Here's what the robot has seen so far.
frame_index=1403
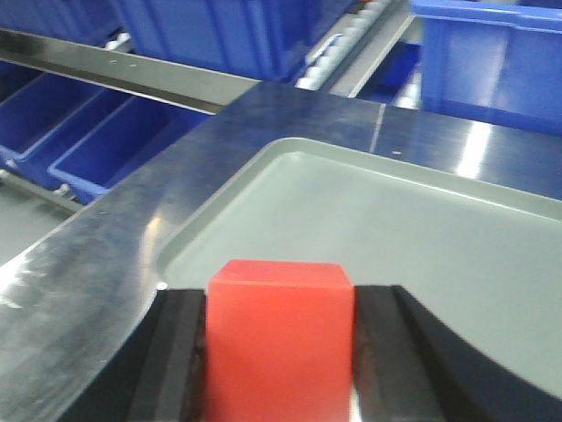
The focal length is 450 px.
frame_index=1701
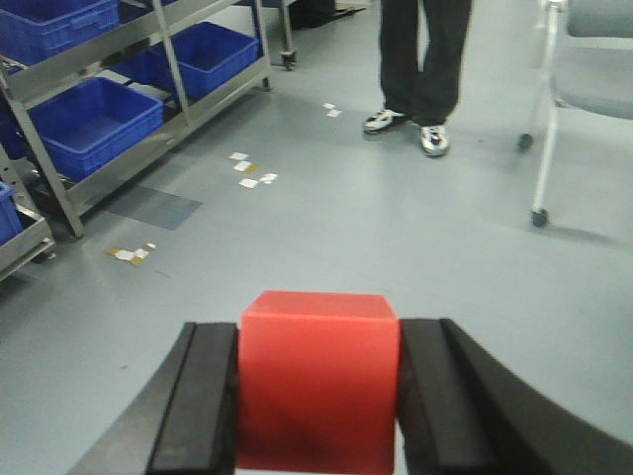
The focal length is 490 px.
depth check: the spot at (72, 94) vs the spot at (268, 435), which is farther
the spot at (72, 94)
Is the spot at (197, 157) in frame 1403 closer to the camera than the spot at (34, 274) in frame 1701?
yes
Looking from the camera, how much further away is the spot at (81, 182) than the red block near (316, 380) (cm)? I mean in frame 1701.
about 153.1 centimeters
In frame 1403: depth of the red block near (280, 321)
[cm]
about 10.0 centimeters
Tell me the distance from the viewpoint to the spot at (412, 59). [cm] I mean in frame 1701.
about 211.6 centimeters
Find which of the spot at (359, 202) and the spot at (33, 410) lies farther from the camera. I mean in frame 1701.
the spot at (359, 202)
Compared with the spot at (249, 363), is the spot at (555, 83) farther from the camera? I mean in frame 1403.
yes
